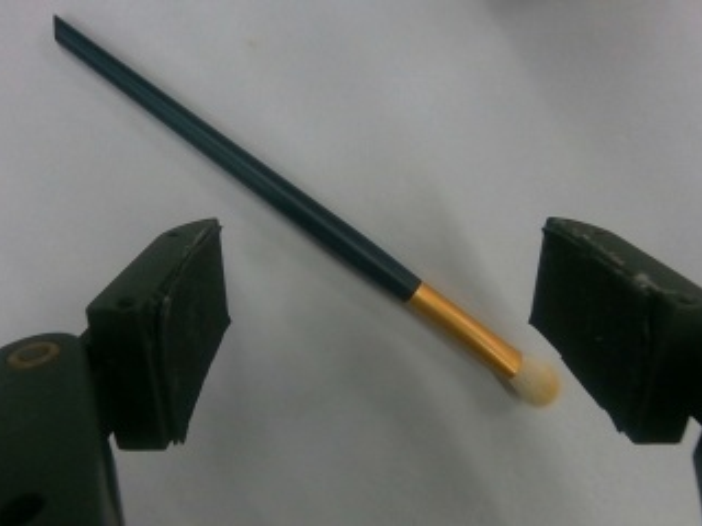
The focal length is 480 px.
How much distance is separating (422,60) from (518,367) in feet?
0.28

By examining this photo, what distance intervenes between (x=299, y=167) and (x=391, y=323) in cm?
4.7

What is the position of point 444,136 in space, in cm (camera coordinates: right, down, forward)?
(2.5, -3.3, 12.6)

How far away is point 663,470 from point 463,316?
0.252 feet

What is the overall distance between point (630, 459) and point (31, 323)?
6.49 inches

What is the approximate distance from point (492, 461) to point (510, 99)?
0.10 m

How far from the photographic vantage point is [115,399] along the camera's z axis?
72 millimetres

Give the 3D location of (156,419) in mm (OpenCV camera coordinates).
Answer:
(-30, 24, 73)

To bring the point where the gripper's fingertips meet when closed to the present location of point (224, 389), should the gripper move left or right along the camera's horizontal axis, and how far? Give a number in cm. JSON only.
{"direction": "left", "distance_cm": 4.1}

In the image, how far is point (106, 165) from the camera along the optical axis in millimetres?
117

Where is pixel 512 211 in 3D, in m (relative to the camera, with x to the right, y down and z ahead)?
(0.044, -0.014, 0.129)

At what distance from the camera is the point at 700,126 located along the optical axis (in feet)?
0.44

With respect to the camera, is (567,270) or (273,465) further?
(273,465)

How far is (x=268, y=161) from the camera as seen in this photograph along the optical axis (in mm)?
121

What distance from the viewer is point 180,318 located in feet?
0.26

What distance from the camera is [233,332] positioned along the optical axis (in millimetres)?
122

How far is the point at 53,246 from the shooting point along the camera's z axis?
0.12 metres

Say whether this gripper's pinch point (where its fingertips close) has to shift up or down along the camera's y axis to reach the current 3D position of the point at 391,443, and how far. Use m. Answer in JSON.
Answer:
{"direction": "down", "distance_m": 0.040}

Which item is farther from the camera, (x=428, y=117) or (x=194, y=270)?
(x=428, y=117)

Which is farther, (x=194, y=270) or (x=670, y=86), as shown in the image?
(x=670, y=86)

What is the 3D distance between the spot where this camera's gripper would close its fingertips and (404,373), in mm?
26

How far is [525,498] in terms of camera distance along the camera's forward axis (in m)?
0.13

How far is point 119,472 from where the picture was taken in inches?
4.73

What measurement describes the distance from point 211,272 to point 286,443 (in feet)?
0.18

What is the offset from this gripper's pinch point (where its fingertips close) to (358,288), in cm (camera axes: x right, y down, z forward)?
(-0.6, -0.2, 1.3)
